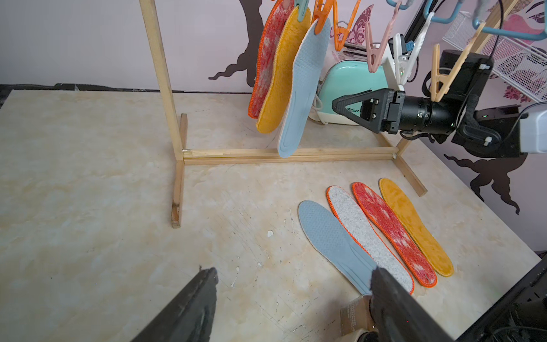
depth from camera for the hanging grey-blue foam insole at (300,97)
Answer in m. 0.358
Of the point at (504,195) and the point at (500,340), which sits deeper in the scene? point at (504,195)
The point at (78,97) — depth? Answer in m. 0.529
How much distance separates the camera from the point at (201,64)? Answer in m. 0.630
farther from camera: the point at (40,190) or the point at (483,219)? point at (483,219)
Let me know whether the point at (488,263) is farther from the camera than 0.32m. Yes
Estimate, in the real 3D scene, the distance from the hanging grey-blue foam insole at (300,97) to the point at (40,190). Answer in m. 0.447
